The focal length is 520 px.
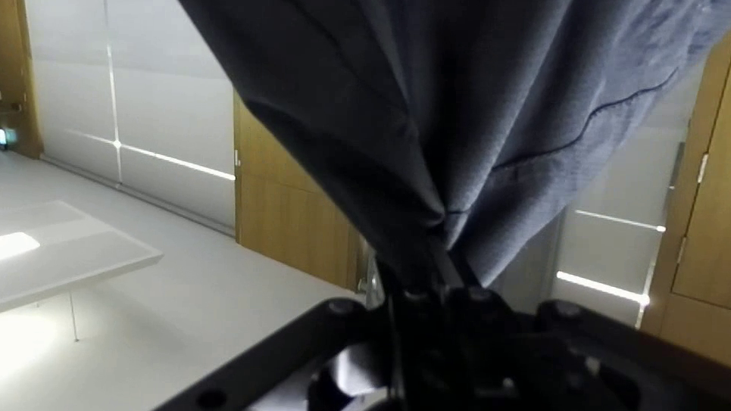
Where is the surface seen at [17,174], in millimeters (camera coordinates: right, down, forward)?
(-3517, -315, 4918)

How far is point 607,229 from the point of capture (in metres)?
2.168

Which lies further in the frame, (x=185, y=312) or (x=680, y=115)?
(x=185, y=312)

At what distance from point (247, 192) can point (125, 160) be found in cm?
173.3

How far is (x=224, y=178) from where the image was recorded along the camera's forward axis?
361.2 cm

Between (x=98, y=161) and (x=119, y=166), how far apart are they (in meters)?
0.384

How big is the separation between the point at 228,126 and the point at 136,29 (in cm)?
123.7

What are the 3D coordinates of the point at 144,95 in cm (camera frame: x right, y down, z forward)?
(-177.6, -88.3, 400.5)

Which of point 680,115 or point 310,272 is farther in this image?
point 310,272

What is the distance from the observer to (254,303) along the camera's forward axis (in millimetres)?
2767

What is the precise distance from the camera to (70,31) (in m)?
4.481

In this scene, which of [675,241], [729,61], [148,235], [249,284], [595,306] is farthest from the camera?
[148,235]

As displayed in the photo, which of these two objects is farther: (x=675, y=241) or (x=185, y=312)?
(x=185, y=312)

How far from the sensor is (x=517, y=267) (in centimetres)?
203.3

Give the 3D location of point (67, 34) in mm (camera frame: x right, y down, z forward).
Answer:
(-2730, -1574, 4512)

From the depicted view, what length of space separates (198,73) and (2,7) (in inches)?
126.58

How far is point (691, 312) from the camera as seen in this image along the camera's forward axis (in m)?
1.995

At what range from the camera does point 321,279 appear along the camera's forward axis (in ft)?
10.168

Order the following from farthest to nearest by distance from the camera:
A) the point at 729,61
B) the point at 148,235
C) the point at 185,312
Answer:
the point at 148,235 > the point at 185,312 > the point at 729,61

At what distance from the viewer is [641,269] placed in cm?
213.0

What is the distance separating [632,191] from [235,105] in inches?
89.26

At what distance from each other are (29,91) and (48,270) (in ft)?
13.775

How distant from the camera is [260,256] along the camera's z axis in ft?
11.045
